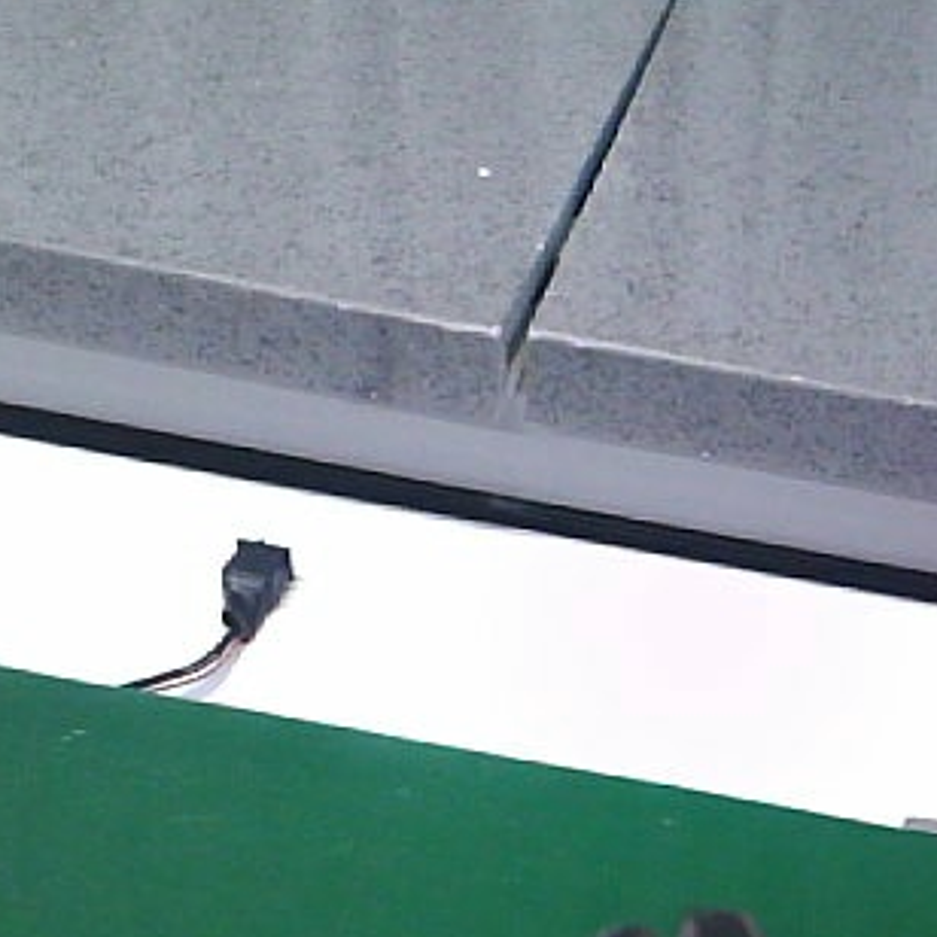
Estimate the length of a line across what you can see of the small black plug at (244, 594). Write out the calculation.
Actual size ≈ 3.6 cm
Edges: (225, 626), (275, 546)
Size in the image = √((275 - 225)² + (626 - 546)²) = 94 px
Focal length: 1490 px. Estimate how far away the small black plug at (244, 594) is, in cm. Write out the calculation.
Depth = focal length × actual size / size in the image = 1490 × 3.6 / 94 = 57.1 cm
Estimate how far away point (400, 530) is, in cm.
58.7
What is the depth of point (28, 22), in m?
0.66
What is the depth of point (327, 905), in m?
0.38
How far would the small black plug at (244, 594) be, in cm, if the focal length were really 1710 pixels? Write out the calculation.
Depth = focal length × actual size / size in the image = 1710 × 3.6 / 94 = 65.5 cm
